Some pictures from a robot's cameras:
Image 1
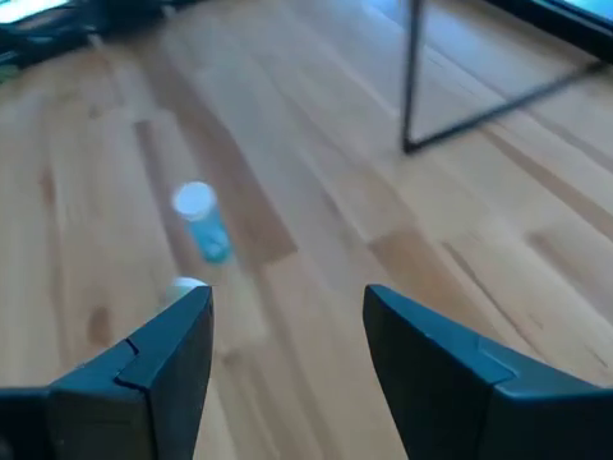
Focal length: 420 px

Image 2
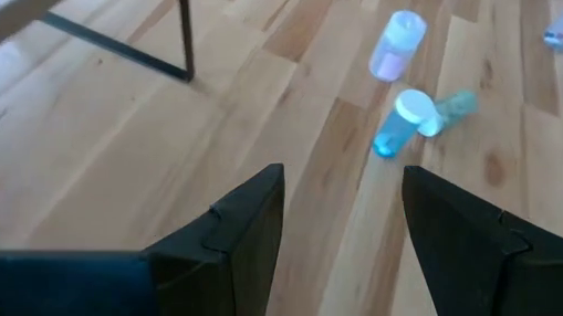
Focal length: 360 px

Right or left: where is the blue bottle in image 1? Left.
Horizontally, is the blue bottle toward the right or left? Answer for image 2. Right.
